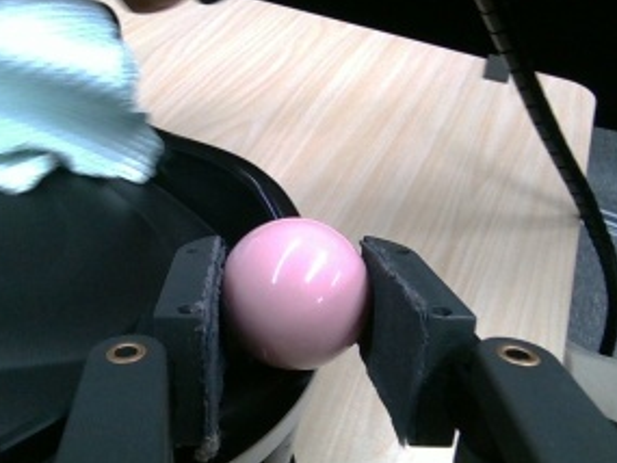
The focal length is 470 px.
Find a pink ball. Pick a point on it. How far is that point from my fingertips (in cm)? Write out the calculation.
Where the fingertips would meet: at (291, 276), depth ≈ 11.4 cm
Pink ball: at (293, 275), depth ≈ 8.8 cm
Forward = object depth - fingertip depth = 8.8 - 11.4 = -2.6 cm
Right of the fingertips ≈ -0.2 cm
Down from the fingertips ≈ -0.2 cm
Distance = √(forward² + right² + down²) = √((-2.6)² + (-0.2)² + (-0.2)²) = 2.6 cm
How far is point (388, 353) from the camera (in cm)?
8.6
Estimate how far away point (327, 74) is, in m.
0.417
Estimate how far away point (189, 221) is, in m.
0.188
